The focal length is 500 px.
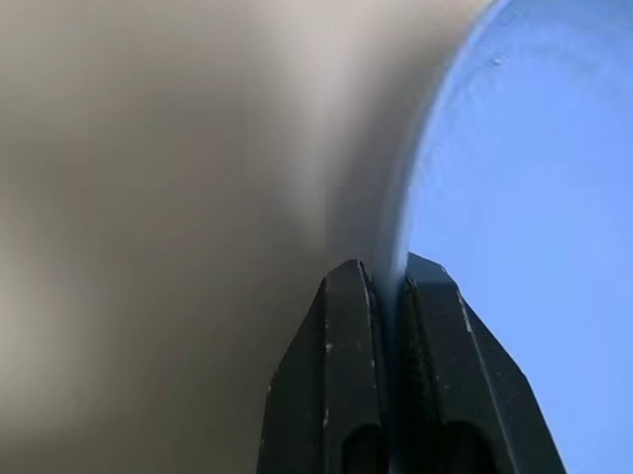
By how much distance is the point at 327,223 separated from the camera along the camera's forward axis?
4.65 inches

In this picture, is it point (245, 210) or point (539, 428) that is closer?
point (539, 428)

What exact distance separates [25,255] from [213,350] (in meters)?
0.04

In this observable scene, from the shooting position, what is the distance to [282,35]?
12.1 centimetres

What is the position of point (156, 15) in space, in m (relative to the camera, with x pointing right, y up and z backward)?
(-0.032, 0.044, -0.099)

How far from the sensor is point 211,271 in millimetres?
95

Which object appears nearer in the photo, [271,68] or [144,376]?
[144,376]

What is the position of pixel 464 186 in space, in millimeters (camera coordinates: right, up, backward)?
(37, 13, -123)

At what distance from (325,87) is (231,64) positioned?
0.091 feet

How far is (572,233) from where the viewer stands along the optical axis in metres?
0.15

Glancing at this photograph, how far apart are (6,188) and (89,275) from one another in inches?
0.72

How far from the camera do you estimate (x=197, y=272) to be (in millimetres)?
94

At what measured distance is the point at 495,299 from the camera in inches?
5.04

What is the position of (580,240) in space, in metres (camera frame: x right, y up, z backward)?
(0.087, -0.001, -0.159)

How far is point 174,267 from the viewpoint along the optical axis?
0.300 feet

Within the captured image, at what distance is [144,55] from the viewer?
0.10 metres

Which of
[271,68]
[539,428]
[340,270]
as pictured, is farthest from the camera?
[271,68]

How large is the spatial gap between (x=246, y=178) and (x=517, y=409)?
0.227ft

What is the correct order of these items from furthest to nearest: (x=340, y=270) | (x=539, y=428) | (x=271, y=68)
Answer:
1. (x=271, y=68)
2. (x=340, y=270)
3. (x=539, y=428)

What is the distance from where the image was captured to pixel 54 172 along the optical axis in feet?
0.27

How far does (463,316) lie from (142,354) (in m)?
0.05

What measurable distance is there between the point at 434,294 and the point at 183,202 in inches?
2.00

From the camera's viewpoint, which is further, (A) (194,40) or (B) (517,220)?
(B) (517,220)
